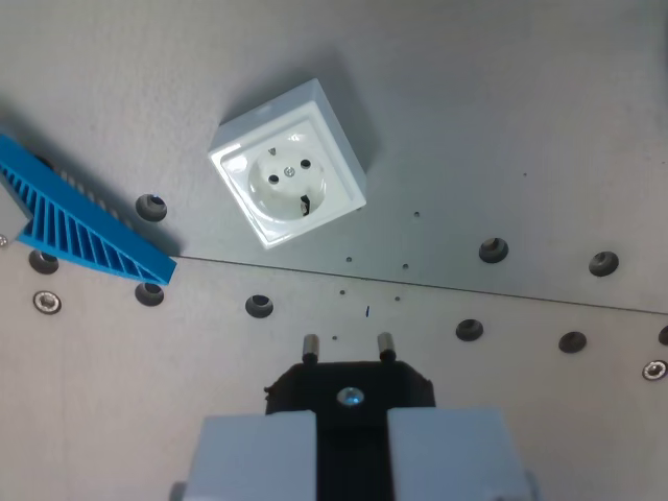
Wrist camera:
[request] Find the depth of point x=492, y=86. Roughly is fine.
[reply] 35 centimetres
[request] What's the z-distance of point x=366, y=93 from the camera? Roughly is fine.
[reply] 35 centimetres
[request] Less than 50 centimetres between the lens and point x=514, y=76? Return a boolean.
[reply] True
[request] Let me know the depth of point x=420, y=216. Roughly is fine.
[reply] 39 centimetres
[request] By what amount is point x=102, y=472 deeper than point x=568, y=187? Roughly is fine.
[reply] 9 centimetres
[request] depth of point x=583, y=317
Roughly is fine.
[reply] 43 centimetres
